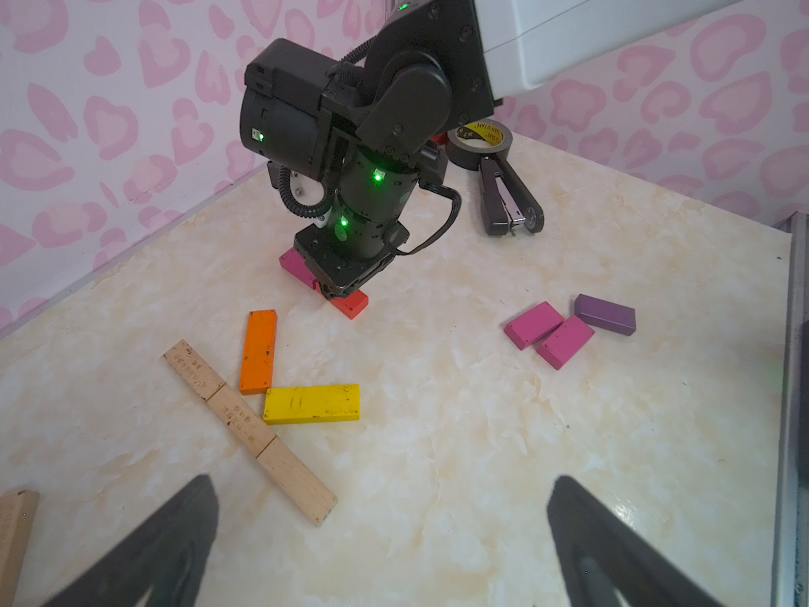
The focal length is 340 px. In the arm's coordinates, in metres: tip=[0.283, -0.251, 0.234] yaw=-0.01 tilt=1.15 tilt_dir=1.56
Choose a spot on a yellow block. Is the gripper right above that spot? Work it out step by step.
Yellow block: at (309, 403)
Spot straight below the gripper: (383, 558)
Gap right in the image ≈ -0.070 m
Gap up in the image ≈ 0.112 m
Image right, in the arm's axes = (cos(yaw), sin(yaw)) = (cos(-0.01), sin(-0.01)) = (1.000, -0.010)
Image up, in the arm's axes = (-sin(yaw), cos(yaw)) = (0.010, 1.000)
Move = gap right × image right + gap up × image up = -0.070 × (1.000, -0.010) + 0.112 × (0.010, 1.000) = (-0.069, 0.113) m
Goal = tip + move = (0.283, -0.251) + (-0.069, 0.113) = (0.214, -0.138) m
Length of the move = √((-0.069)² + 0.113²) = 0.132 m
Lined up (within 0.02 m)? 0.132 ≥ 0.02, so no
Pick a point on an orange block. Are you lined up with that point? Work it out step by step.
Orange block: at (259, 352)
Spot straight below the gripper: (383, 558)
Gap right in the image ≈ -0.130 m
Gap up in the image ≈ 0.165 m
Image right, in the arm's axes = (cos(yaw), sin(yaw)) = (cos(-0.01), sin(-0.01)) = (1.000, -0.010)
Image up, in the arm's axes = (-sin(yaw), cos(yaw)) = (0.010, 1.000)
Move = gap right × image right + gap up × image up = -0.130 × (1.000, -0.010) + 0.165 × (0.010, 1.000) = (-0.128, 0.166) m
Goal = tip + move = (0.283, -0.251) + (-0.128, 0.166) = (0.155, -0.085) m
Length of the move = √((-0.128)² + 0.166²) = 0.210 m
Lined up (within 0.02 m)? 0.210 ≥ 0.02, so no
